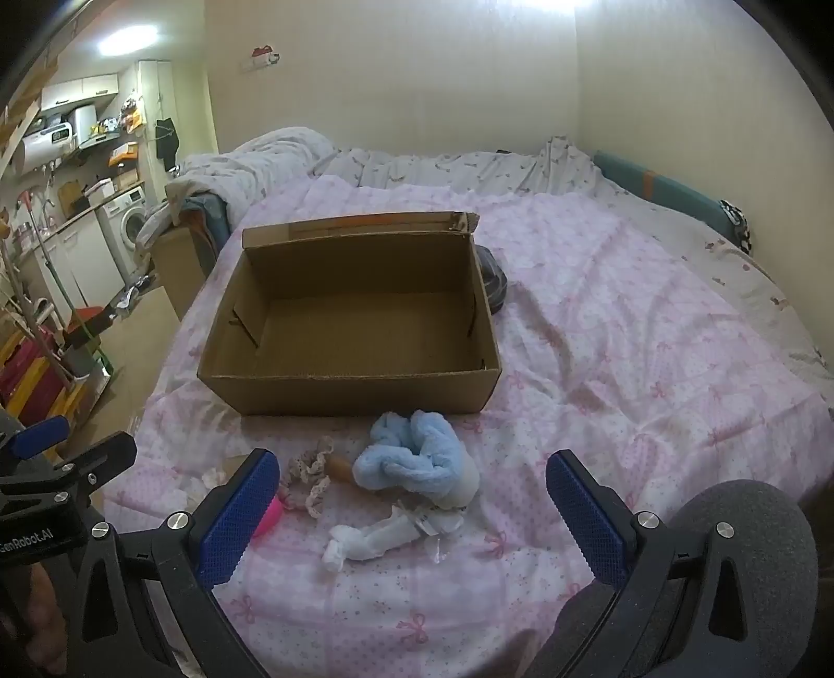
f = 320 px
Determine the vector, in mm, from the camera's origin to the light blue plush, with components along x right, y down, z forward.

(3, 70, 234)

